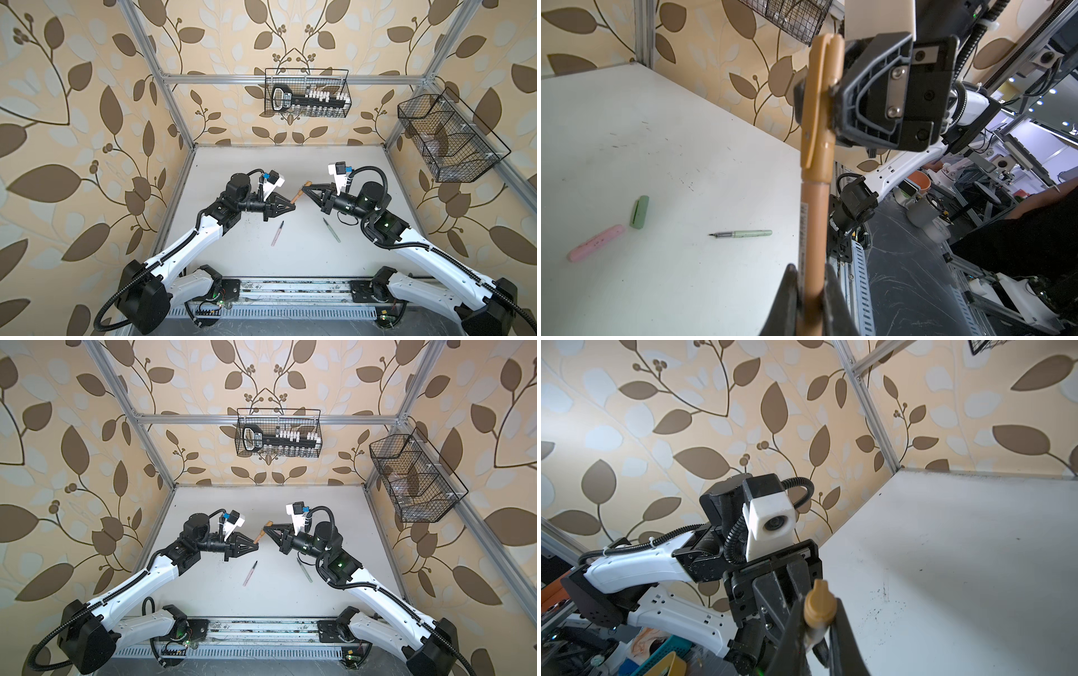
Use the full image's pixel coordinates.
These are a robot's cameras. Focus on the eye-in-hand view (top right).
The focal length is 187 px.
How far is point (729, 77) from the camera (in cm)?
66.6
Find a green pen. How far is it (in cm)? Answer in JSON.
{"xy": [744, 233], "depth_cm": 38.2}
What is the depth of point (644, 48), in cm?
61.8
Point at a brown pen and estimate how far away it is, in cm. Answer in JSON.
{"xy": [812, 227], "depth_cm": 6.9}
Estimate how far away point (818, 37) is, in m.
0.071
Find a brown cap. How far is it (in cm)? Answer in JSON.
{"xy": [820, 116], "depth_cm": 7.1}
